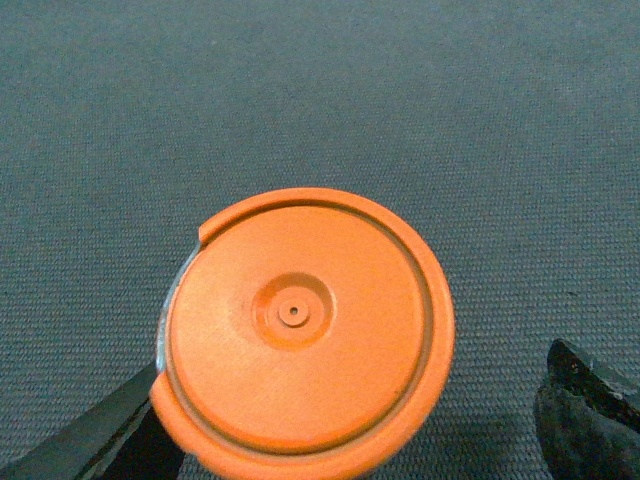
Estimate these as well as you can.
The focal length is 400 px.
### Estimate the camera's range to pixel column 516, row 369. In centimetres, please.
12.9

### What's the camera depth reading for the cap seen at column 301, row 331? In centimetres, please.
6.8

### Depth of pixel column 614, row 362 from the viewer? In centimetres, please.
12.8

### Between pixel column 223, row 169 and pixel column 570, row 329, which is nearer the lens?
pixel column 570, row 329

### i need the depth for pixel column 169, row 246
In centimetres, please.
16.4

